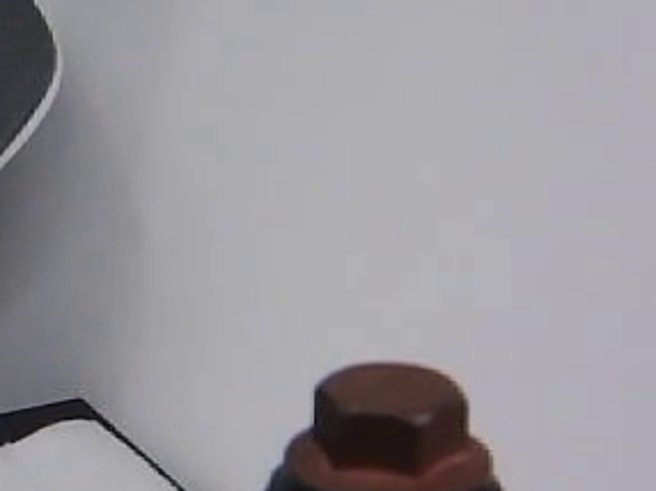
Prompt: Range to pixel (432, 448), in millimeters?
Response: 102

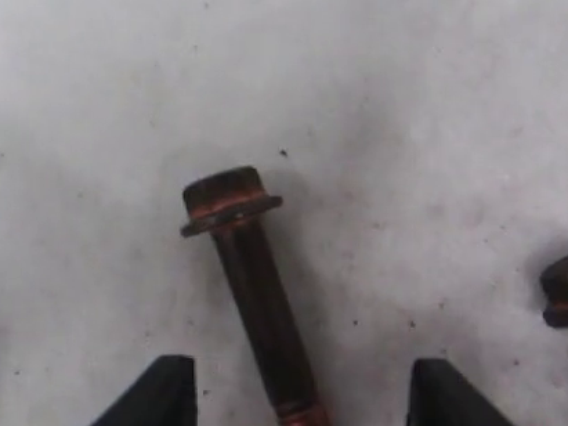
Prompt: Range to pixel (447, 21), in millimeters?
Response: 144

